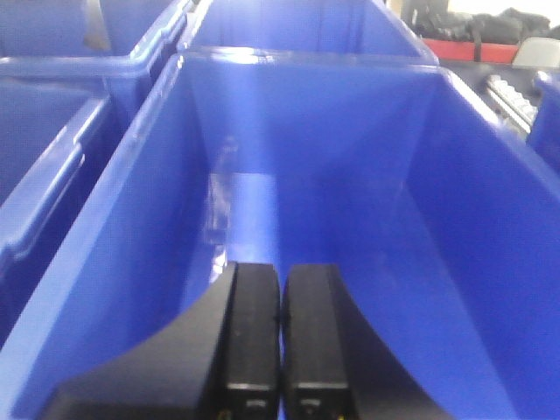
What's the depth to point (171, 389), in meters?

That's 0.062 meters.

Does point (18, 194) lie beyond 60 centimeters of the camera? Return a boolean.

false

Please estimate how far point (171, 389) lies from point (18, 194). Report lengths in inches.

Roughly 11.0 inches in a straight line.

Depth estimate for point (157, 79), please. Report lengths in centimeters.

It's 47.0 centimeters away.

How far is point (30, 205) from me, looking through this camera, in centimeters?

About 28.6 centimeters.

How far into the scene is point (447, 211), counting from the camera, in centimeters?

Approximately 49.7 centimeters.

